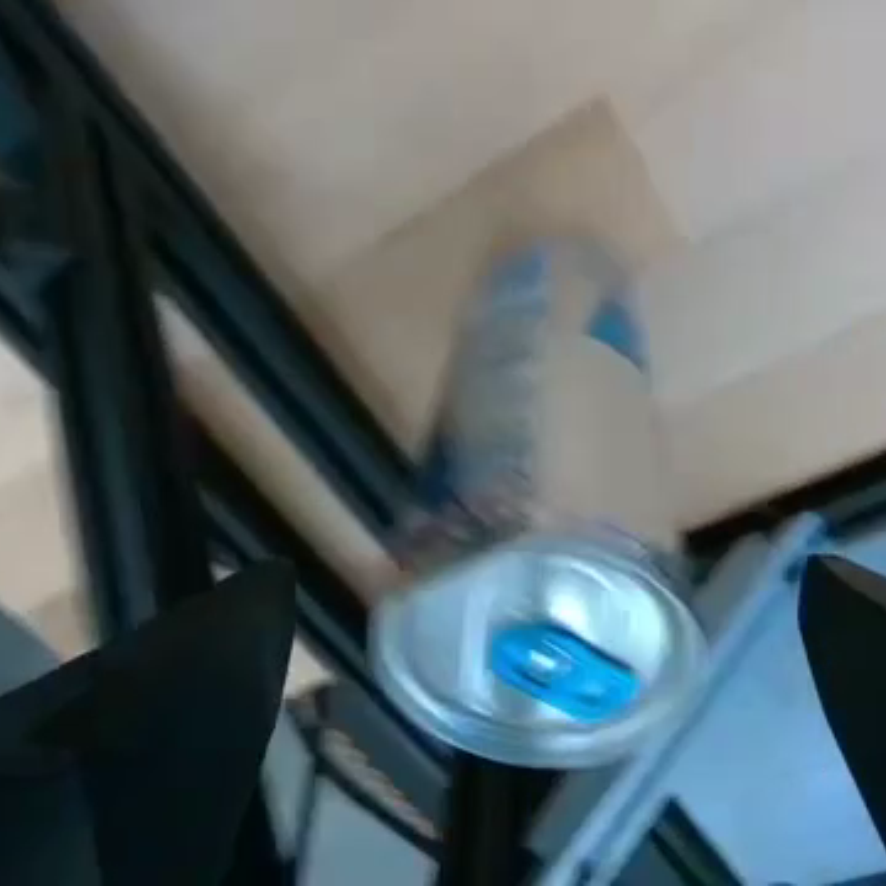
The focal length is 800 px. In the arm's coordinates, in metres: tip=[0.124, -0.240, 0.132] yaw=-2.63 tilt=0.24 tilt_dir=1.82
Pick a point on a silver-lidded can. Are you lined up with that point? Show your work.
Silver-lidded can: at (532, 643)
Going straight down, the gripper lands at: (529, 342)
Offset right in the picture: about 0.001 m
Offset up in the picture: about -0.027 m
Picture right, in the arm's axes = (cos(yaw), sin(yaw)) = (cos(-2.63), sin(-2.63)) = (-0.872, -0.490)
Picture up, in the arm's axes = (-sin(yaw), cos(yaw)) = (0.490, -0.872)
Move = offset right * picture right + offset up * picture up = 0.001 * (-0.872, -0.490) + (-0.027) * (0.490, -0.872) = (-0.014, 0.023) m
Target = tip + move = (0.124, -0.240) + (-0.014, 0.023) = (0.110, -0.217) m
Distance to move = sqrt((-0.014)^2 + 0.023^2) = 0.027 m
Lined up (within 0.02 m)? 0.027 >= 0.02, so no
